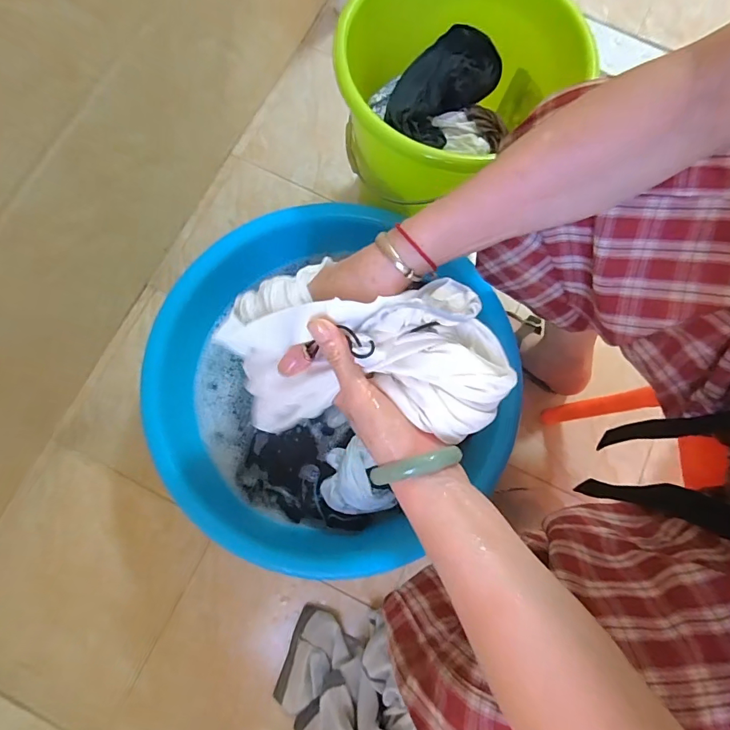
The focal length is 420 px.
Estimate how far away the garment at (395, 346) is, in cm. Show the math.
Edges: (250, 420), (517, 376)
Real size ≈ 21.0 cm
Size in pixels = sqrt((517 - 250)^2 + (420 - 376)^2) = 271 px
Depth = focal length * real size / size in pixels = 420 * 21.0 / 271 = 32.5 cm
